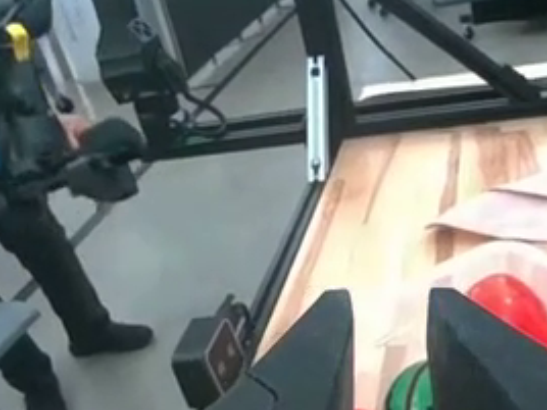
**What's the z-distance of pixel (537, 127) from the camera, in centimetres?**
about 72.7 cm

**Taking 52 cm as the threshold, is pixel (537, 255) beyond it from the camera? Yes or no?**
no

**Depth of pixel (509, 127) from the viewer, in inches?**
about 29.4 in

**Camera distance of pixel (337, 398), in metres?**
about 0.074 m

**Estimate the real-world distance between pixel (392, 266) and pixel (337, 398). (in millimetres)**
about 501 mm

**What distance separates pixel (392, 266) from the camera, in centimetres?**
about 56.5 cm

